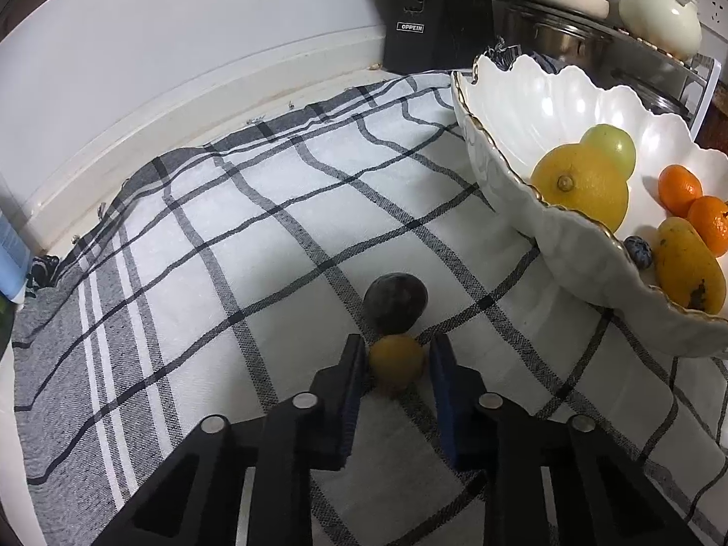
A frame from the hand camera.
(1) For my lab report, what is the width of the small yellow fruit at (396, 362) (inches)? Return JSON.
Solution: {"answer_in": 0.8}
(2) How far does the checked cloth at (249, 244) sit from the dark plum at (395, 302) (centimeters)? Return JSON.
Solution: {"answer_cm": 10.0}
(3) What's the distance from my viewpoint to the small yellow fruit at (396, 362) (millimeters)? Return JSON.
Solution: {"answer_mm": 108}
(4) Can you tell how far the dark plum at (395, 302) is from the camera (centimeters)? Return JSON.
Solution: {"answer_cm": 12.2}
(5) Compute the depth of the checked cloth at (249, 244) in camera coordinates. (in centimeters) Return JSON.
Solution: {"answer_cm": 16.6}
